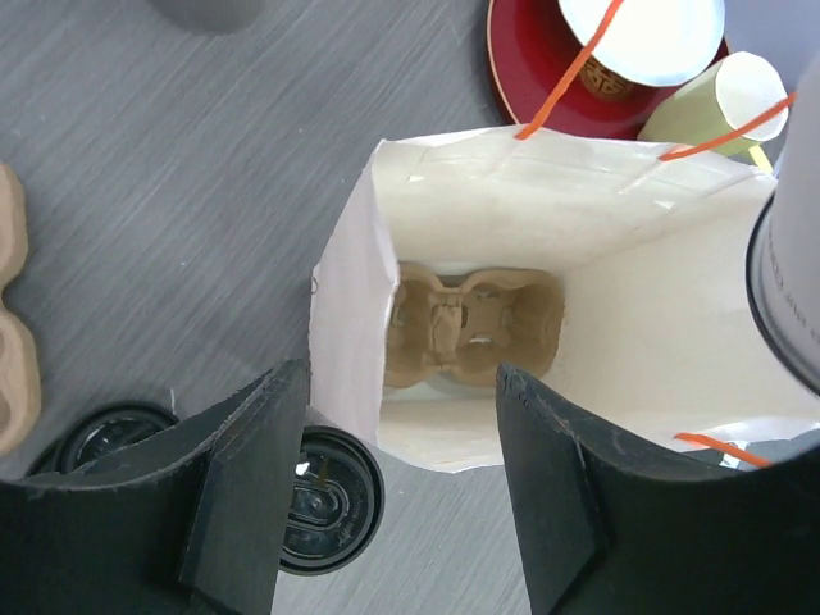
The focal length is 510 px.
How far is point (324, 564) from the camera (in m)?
0.299
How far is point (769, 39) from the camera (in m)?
0.610
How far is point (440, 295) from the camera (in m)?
0.404
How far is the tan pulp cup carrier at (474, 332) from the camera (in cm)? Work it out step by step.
Physical size ≈ 10.0 cm
Opposite edges: (472, 385), (477, 272)
Size in pixels = √((477 − 472)² + (385 − 272)²) = 113 px
Depth = focal length × physical size / size in pixels = 510 × 10.0 / 113 = 45.1 cm
